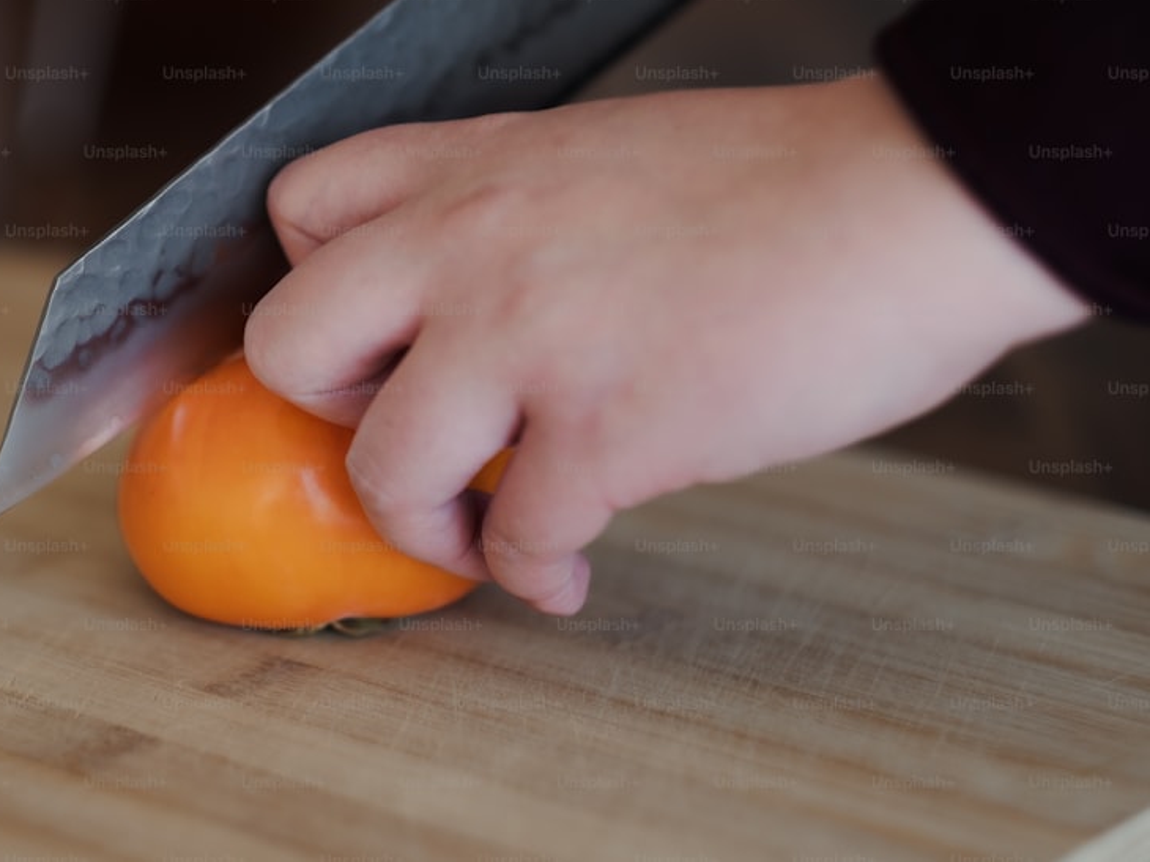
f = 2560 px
In camera coordinates, the orange tomato at [262, 516] has a depth of 43.9 cm.
